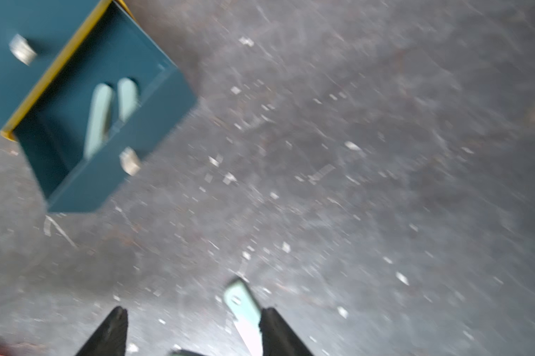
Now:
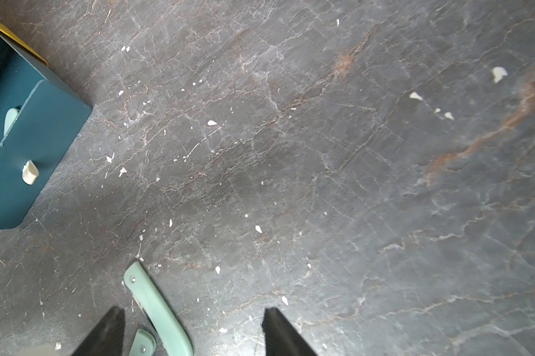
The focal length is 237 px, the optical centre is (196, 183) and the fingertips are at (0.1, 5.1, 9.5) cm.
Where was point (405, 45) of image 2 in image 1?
out of view
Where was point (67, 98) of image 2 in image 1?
[185, 88]
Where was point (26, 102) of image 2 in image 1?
[150, 88]
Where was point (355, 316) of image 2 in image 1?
out of view
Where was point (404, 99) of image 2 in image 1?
out of view
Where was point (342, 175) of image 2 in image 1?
[528, 241]
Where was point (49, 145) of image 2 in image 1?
[153, 136]
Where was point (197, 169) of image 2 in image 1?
[327, 195]
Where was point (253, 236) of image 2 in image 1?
[394, 285]
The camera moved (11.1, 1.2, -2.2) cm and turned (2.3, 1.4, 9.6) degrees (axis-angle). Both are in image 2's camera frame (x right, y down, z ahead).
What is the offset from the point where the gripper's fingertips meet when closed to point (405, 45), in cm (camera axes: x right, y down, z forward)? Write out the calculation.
Match in image 1: out of view, so can't triangulate
Estimated depth: about 18.8 cm
Right of the camera: about 16.7 cm
Down from the camera: about -10.3 cm
From the fingertips = (right, down, depth) - fingertips = (16.7, -10.3, 18.8) - (0.1, 5.1, 9.5) = (16.6, -15.4, 9.3) cm
Between the fingers? no
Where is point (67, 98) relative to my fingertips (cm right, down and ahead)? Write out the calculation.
Match in image 1: (185, 88)
Lens distortion: small
With the camera's turn undone = (185, 88) rotated by (-2.3, -1.4, -9.6) degrees = (165, 102)
Parallax in x = 165 - 67 = 98 px
Pixels from centre = 165 - 196 = -31 px
Depth = (focal length * move right - pixels from centre * move ahead) / parallax = (237 * 11.1 - (-31) * (-2.2)) / 98 = (2630.7 - 68.2) / 98 = 2562.5 / 98 = 26.1 cm
Right of the camera: about -14.2 cm
Down from the camera: about -8.7 cm
From the fingertips = (right, down, depth) - fingertips = (-14.2, -8.7, 26.1) - (0.1, 5.1, 9.5) = (-14.3, -13.8, 16.6) cm
Between the fingers? no
